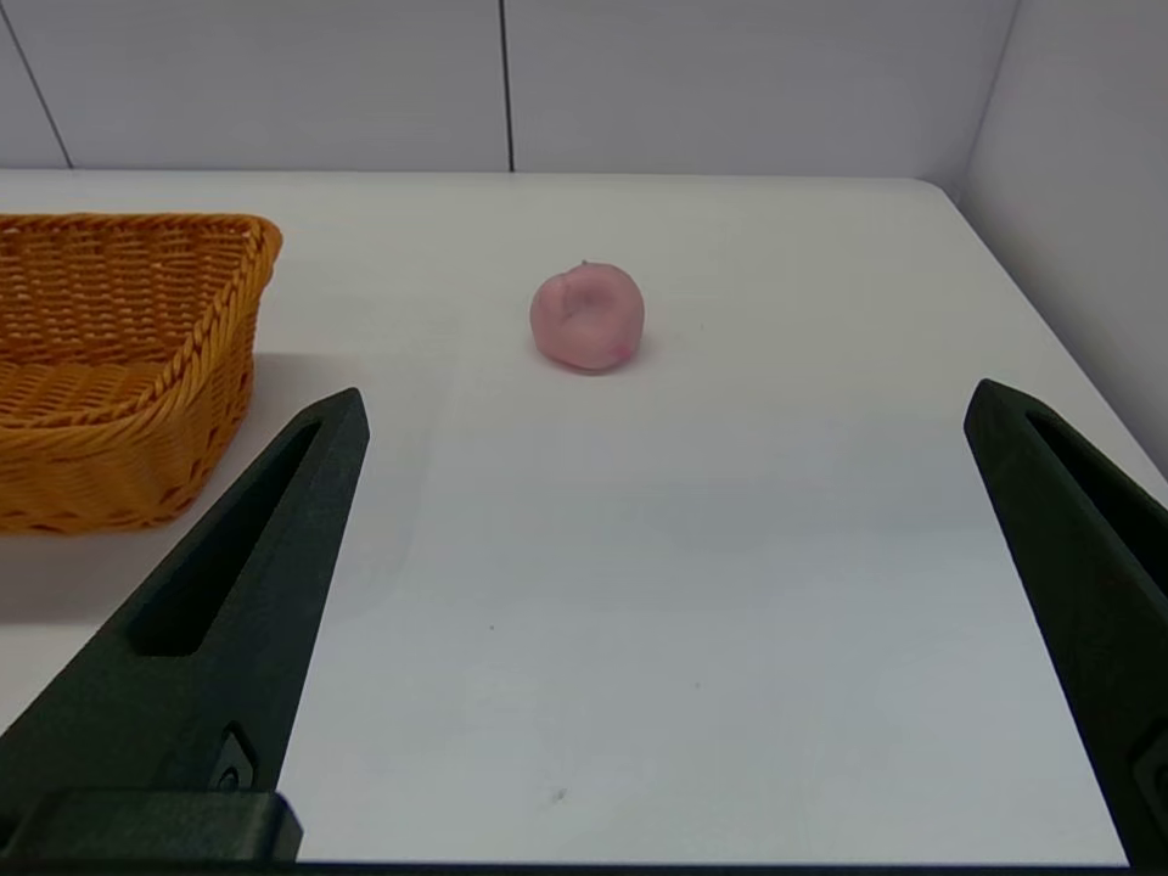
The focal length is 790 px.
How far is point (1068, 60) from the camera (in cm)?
53.0
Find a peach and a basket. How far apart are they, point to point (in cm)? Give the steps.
Peach: at (588, 316), depth: about 45.0 cm
Basket: at (20, 365), depth: about 45.6 cm
Gap across the image: about 33.4 cm
Depth gap = 45.6 - 45.0 = 0.6 cm
Total distance = sqrt(gap across the image^2 + depth gap^2) = sqrt(33.4^2 + 0.6^2) = 33.4 cm
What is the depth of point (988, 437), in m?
0.119
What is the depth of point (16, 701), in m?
0.293
